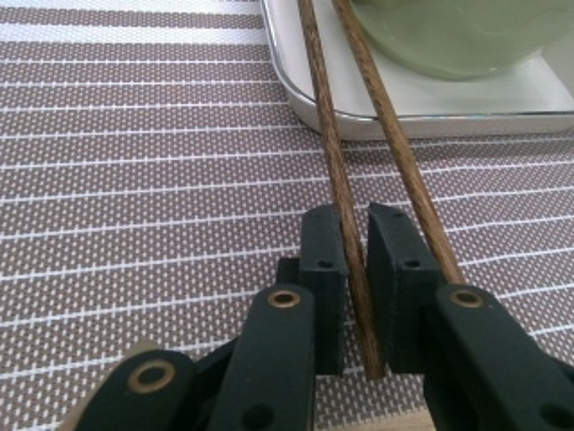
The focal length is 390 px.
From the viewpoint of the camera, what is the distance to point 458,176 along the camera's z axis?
0.144 m

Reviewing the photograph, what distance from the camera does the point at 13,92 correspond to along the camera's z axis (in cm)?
14.4

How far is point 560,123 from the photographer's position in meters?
0.149

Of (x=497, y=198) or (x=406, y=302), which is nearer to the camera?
(x=406, y=302)

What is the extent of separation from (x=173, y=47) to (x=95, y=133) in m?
0.054

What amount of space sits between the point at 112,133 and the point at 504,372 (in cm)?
13.5

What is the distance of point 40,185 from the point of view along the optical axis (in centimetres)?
12.5

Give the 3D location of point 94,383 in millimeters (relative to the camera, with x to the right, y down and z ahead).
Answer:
(-47, 41, 98)

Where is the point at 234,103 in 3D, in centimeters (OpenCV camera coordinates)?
(-2.0, -4.3, 15.2)

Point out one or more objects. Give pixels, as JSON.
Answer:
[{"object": "white tray", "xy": [487, 108]}]

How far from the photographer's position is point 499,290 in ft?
0.397

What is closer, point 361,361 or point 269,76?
point 361,361

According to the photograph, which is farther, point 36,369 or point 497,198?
point 497,198

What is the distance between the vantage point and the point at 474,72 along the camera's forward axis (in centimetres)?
15.8

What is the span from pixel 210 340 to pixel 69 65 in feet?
0.397

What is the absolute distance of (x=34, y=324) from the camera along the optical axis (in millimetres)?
104

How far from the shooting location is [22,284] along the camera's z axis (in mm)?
109

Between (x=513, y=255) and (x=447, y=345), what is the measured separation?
0.083 m
